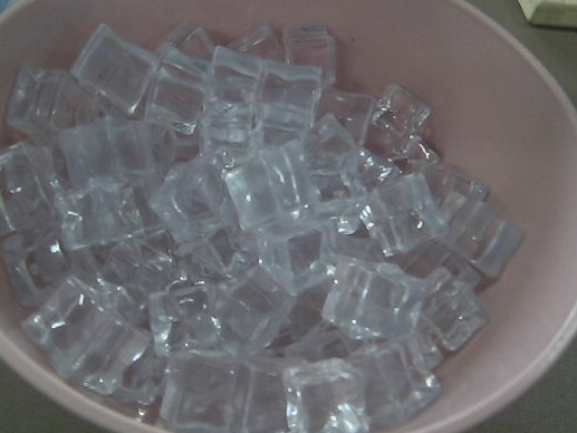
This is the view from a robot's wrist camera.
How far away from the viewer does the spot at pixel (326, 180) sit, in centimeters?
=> 19.3 cm.
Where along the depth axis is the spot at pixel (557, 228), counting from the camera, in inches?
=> 6.7 in.
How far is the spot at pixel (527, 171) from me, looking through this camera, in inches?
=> 7.5 in.
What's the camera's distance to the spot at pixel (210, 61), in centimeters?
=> 21.2 cm.
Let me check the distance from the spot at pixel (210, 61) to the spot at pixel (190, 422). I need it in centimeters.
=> 14.0 cm.
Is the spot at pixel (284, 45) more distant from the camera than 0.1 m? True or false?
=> True.
